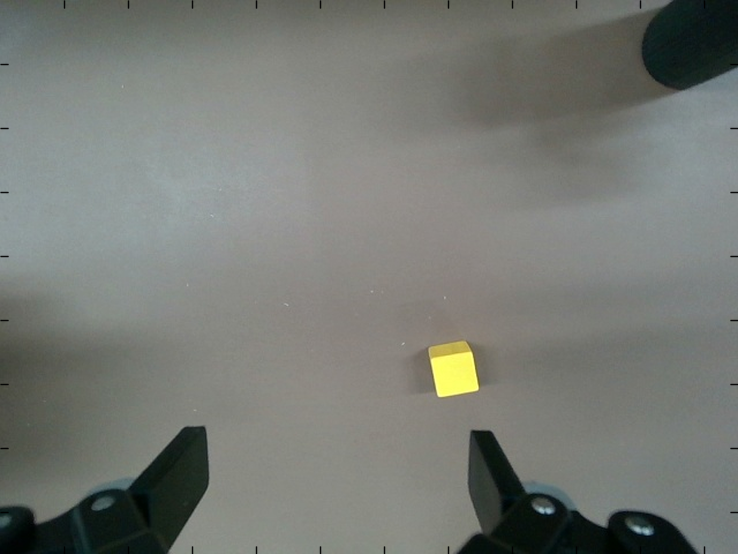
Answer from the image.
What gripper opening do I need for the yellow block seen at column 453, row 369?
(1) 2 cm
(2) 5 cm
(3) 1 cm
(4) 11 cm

2

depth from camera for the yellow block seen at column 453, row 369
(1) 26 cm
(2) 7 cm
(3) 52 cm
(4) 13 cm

3

